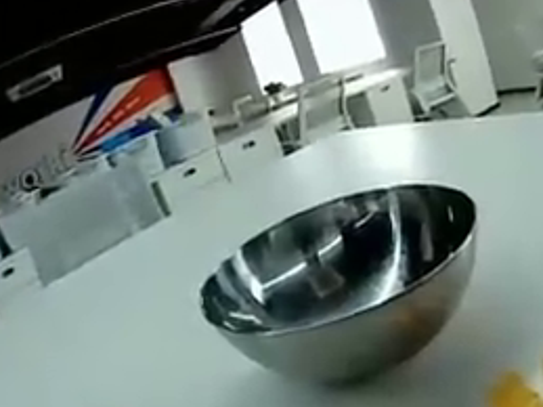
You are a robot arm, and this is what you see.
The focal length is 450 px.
Looking through the camera, pixel (357,219) is about 0.37 meters away.
Looking through the camera, pixel (273,40) is about 6.26 meters away.
Looking through the camera, pixel (437,82) is about 3.52 meters away.
Looking through the camera, pixel (472,68) is about 3.94 meters away.
Looking through the camera, pixel (162,168) is about 2.44 meters away.
